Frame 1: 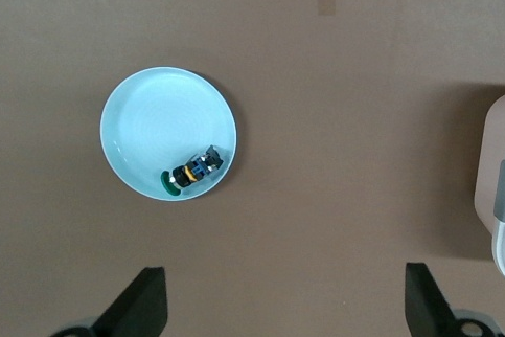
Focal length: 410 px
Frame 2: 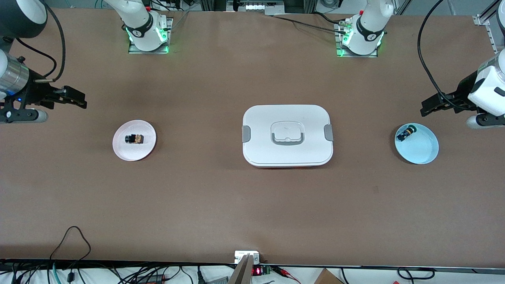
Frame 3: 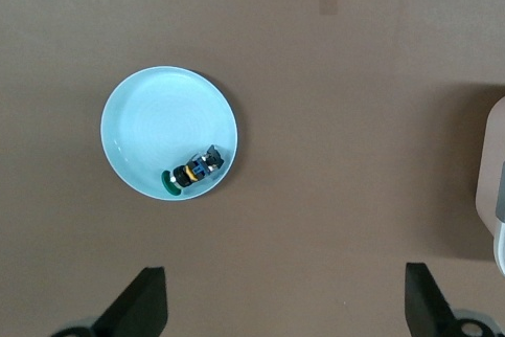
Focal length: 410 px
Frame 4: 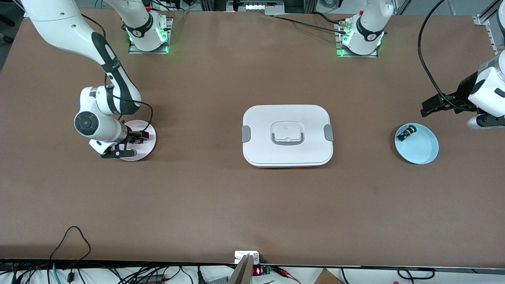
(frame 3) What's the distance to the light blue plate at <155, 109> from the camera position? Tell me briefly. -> 55.1 centimetres or so.
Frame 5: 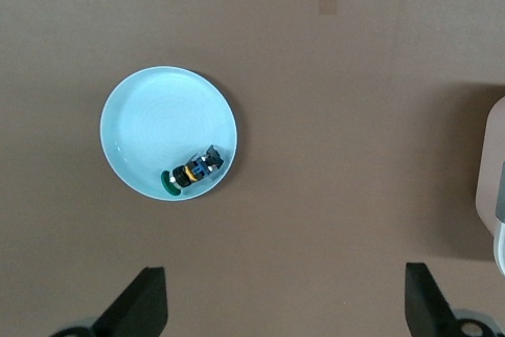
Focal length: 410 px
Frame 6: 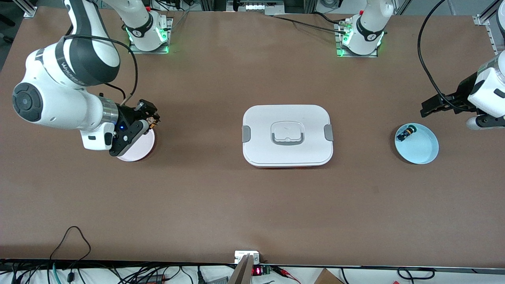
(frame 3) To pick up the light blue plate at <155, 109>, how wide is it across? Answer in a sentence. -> My estimate is 18.5 centimetres.
